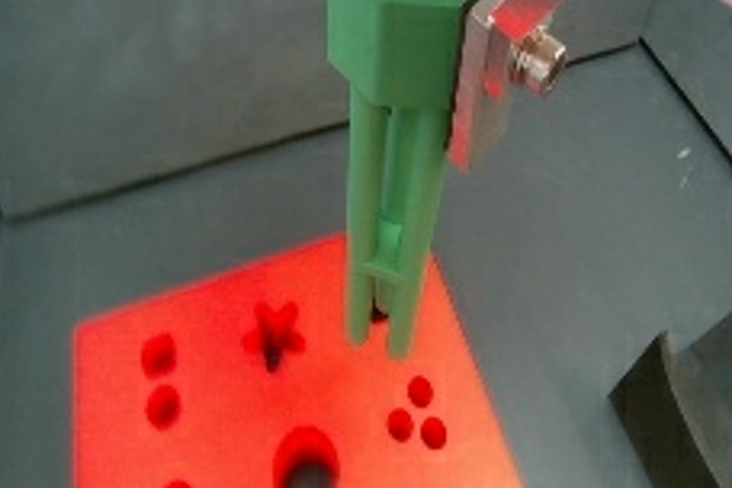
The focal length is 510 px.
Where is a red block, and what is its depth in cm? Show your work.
Location: (210, 399)
Edges: (75, 414), (492, 414)
Size in pixels = 492 - 75 = 417 px
True size: about 24.2 cm
Depth = focal length * true size / size in pixels = 510 * 24.2 / 417 = 29.6 cm
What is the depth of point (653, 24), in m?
0.565
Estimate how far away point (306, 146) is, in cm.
46.0
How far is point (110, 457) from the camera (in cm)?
27.3
